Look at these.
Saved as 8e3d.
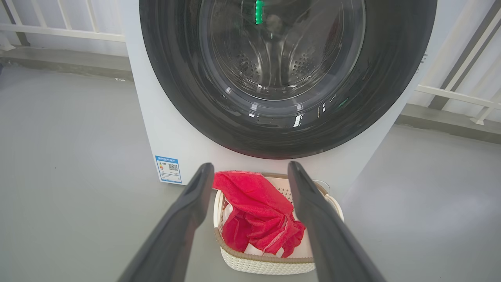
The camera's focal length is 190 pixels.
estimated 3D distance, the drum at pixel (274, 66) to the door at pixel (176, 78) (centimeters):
21.1
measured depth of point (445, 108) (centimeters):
139.7
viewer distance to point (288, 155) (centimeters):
46.0
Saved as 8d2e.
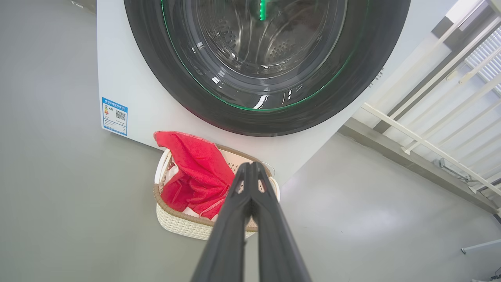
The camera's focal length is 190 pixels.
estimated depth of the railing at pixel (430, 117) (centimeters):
145.9
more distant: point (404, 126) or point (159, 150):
point (404, 126)
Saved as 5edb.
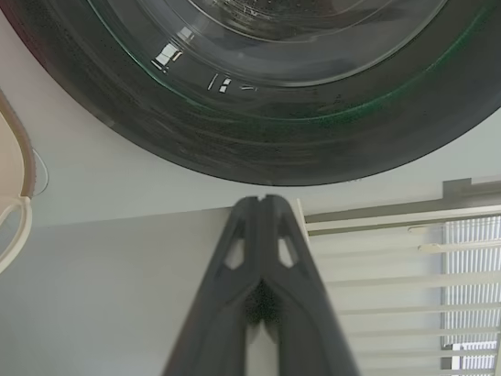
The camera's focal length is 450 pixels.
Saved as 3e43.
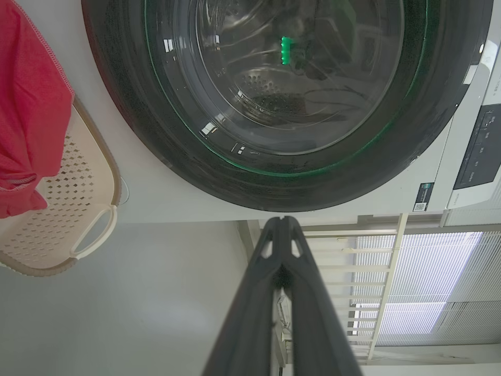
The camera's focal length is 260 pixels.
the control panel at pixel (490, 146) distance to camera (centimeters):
37.3
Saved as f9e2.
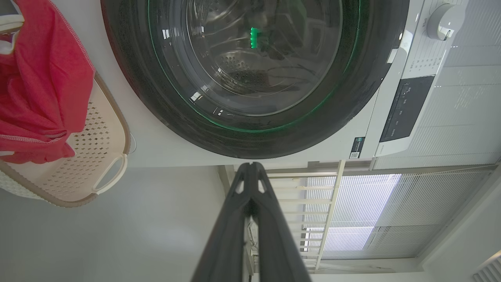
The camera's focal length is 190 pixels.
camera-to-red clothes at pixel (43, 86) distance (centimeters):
29.2
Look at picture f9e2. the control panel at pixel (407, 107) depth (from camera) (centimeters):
42.0
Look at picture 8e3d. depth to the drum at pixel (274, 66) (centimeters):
42.5
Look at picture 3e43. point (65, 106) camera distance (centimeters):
38.7
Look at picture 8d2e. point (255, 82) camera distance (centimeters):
46.2
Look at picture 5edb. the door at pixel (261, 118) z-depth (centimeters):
42.0
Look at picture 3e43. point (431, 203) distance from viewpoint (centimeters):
44.0
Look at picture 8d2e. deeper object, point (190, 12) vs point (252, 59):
point (252, 59)
